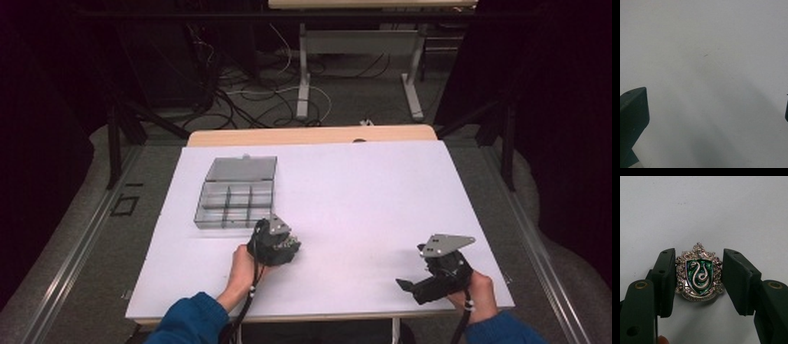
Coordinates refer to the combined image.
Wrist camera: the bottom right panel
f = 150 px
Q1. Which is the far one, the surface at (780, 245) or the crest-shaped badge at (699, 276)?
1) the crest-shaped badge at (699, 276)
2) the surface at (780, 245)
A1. 2)

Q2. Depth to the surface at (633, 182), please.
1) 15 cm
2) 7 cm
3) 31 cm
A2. 1)

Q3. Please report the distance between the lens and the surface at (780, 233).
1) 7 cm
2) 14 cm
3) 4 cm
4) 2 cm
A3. 2)

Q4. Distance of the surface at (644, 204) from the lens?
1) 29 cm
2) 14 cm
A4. 2)

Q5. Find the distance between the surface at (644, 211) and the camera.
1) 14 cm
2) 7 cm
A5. 1)

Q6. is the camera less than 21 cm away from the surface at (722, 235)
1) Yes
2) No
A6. 1)

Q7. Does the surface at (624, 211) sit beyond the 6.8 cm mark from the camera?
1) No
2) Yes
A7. 2)

